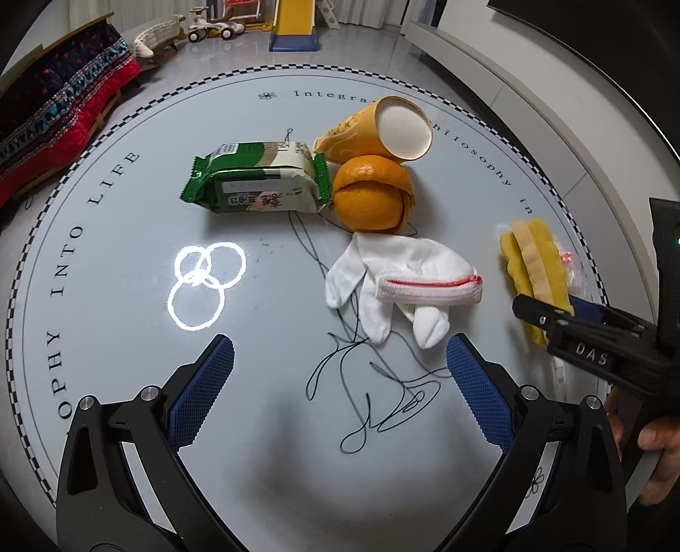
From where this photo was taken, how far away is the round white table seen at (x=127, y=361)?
About 130 millimetres
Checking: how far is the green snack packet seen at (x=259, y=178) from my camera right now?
About 165 millimetres
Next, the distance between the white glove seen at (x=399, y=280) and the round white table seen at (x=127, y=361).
About 196 millimetres
